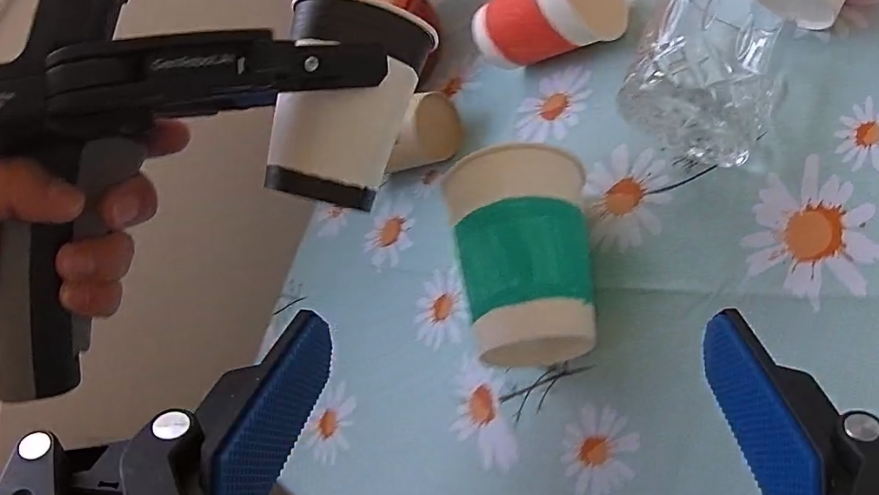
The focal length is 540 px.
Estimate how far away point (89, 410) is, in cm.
50.7
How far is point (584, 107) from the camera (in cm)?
33.3
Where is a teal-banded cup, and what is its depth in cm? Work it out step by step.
Pixel: (516, 210)
Opposite edges: (458, 259), (588, 250)
Span in the image = √((588 - 458)² + (259 - 250)²) = 130 px
Real span ≈ 5.9 cm
Depth = focal length · real span / span in the image = 540 · 5.9 / 130 = 24.5 cm
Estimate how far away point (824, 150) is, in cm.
21.1
